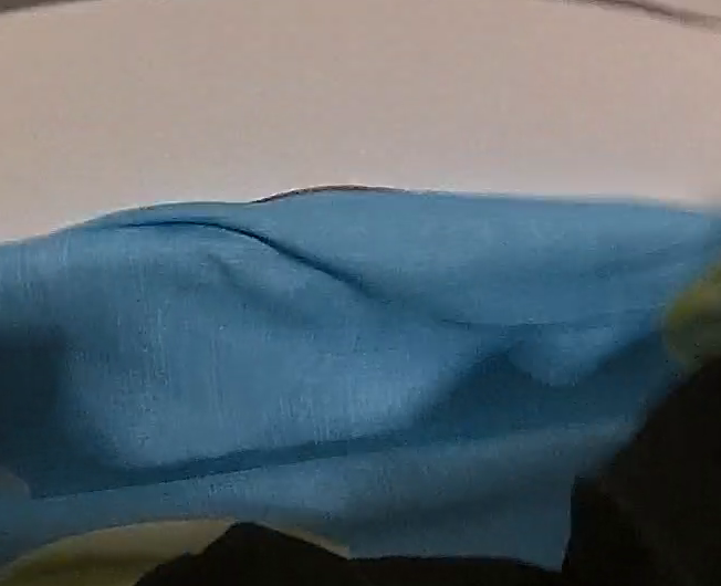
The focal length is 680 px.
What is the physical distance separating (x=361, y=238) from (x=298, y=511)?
9.6 cm

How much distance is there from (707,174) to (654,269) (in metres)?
0.08

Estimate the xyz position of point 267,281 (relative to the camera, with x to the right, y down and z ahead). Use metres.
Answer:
(-0.032, -0.004, 0.236)

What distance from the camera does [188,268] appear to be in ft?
0.74

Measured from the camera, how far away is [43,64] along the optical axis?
0.20 meters

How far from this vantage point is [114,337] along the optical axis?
0.740ft

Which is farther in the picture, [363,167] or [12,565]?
[363,167]

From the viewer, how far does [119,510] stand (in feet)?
0.66

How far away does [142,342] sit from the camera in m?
0.23

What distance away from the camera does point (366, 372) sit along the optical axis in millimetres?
258

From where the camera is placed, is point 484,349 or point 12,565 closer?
point 12,565

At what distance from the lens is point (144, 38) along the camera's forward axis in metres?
0.21

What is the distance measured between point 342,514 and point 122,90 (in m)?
0.16

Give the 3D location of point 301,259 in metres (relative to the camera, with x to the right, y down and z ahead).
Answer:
(-0.020, -0.012, 0.238)

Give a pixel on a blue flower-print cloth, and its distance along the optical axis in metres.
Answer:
(302, 348), 0.247 metres

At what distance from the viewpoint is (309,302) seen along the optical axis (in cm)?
24.3

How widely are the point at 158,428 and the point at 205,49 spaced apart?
137 mm

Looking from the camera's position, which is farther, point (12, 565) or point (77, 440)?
point (77, 440)
